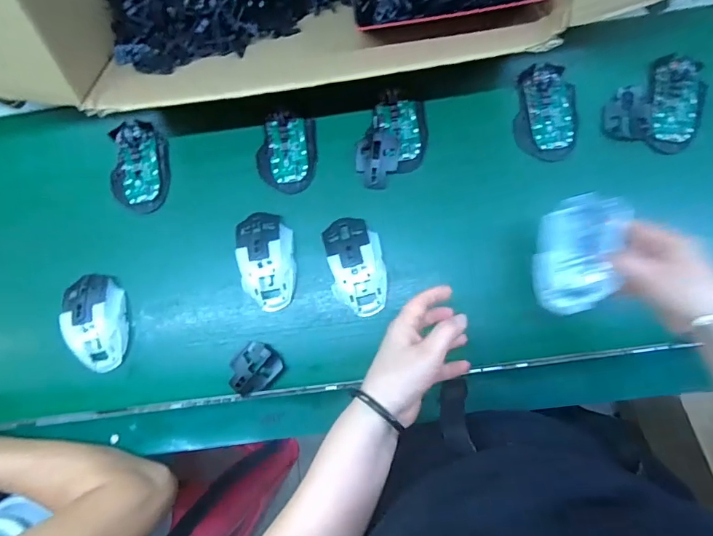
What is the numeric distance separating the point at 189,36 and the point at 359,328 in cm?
38.3

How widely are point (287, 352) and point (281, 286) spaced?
0.079 meters

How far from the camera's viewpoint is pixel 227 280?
561 mm

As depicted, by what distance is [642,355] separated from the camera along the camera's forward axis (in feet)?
1.560

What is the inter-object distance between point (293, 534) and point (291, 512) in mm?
15

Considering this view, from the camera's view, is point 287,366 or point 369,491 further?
point 287,366

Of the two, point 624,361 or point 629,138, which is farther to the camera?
point 629,138

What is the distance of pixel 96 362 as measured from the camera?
54.5cm

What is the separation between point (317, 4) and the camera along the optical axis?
547mm

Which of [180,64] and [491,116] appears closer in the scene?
[180,64]

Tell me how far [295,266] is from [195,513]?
1.281ft

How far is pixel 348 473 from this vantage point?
334mm

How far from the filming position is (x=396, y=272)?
1.809 feet

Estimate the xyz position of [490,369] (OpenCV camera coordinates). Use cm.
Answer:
(15.7, 11.9, 53.1)

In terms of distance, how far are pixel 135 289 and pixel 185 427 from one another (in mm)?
183

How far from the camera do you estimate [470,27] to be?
1.660ft

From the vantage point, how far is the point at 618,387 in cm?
49.0

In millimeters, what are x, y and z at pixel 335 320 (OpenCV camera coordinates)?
(-25, 63, 540)

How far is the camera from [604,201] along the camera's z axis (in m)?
0.444

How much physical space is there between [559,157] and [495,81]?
12.3 centimetres

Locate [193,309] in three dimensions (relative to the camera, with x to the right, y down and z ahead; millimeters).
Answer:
(-201, 52, 559)

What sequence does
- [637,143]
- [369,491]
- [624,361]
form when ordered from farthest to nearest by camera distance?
[637,143] > [624,361] > [369,491]

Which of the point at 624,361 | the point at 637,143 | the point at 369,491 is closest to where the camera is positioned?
the point at 369,491
